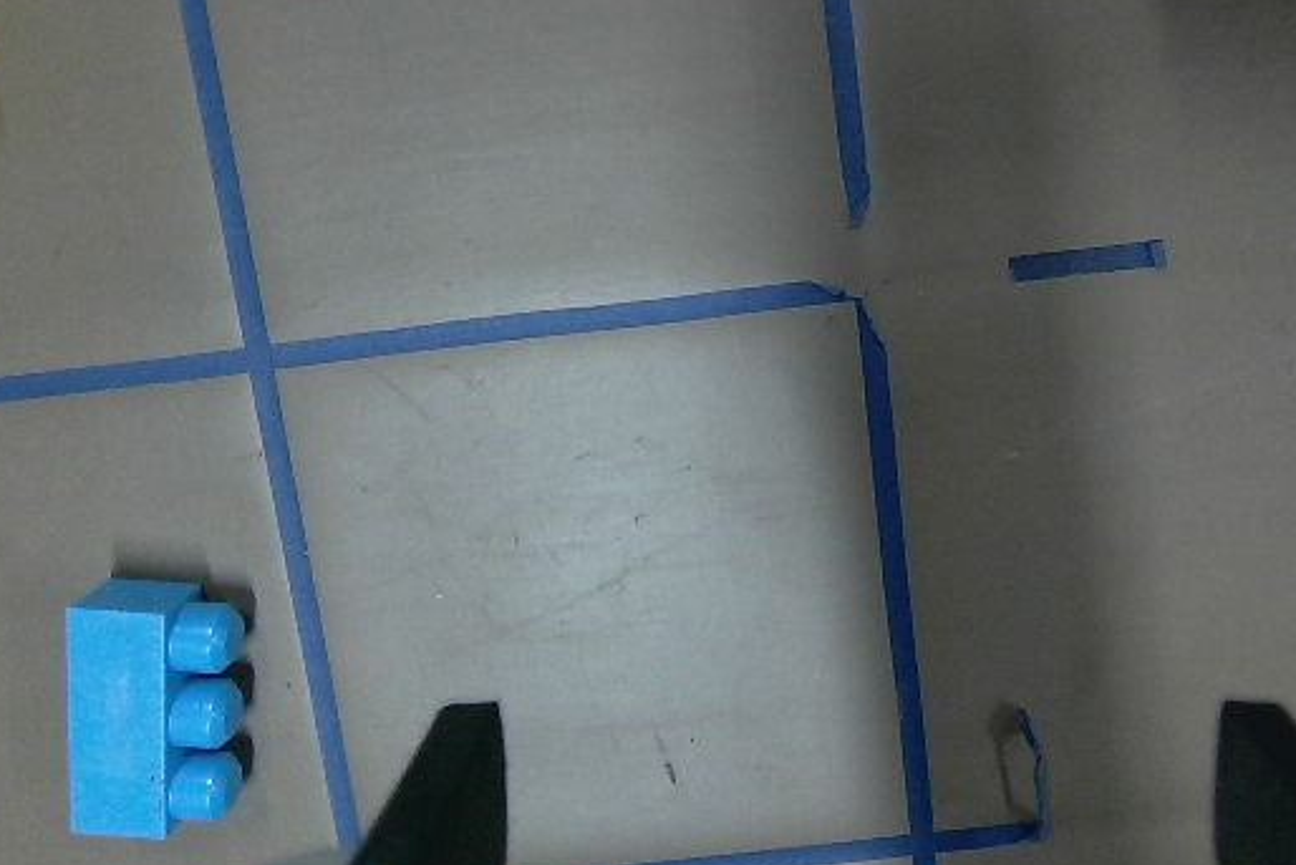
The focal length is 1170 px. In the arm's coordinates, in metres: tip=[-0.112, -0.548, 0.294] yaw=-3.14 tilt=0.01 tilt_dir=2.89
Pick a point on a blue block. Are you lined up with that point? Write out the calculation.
Blue block: at (155, 707)
Spot straight below the gripper: (809, 357)
Offset right in the picture ≈ -0.255 m
Offset up in the picture ≈ -0.127 m
Picture right, in the arm's axes = (cos(yaw), sin(yaw)) = (cos(-3.14), sin(-3.14)) = (-1.000, -0.002)
Picture up, in the arm's axes = (-sin(yaw), cos(yaw)) = (0.002, -1.000)
Move = offset right × picture right + offset up × picture up = -0.255 × (-1.000, -0.002) + (-0.127) × (0.002, -1.000) = (0.255, 0.128) m
New position = tip + move = (-0.112, -0.548) + (0.255, 0.128) = (0.143, -0.420) m
Distance to move = √(0.255² + 0.128²) = 0.285 m
Lined up (within 0.02 m)? 0.285 ≥ 0.02, so no
